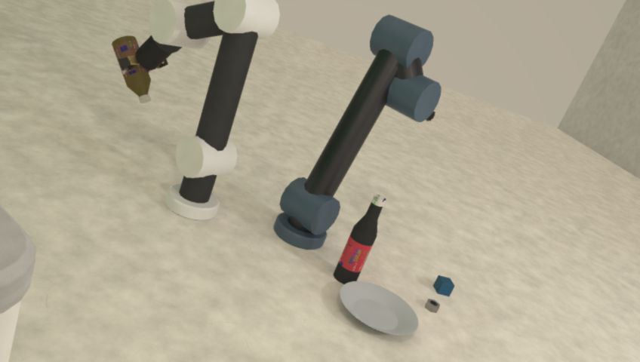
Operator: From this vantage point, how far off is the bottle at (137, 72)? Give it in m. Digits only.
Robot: 1.50
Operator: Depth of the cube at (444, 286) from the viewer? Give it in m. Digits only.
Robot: 1.48
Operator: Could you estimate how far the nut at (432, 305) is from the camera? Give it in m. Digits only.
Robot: 1.38
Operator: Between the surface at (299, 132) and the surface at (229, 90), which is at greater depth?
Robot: surface at (299, 132)
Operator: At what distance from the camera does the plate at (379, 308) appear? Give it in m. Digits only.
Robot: 1.31
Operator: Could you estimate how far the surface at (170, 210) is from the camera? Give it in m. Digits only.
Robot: 1.38
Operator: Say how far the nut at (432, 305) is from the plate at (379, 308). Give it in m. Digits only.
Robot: 0.16
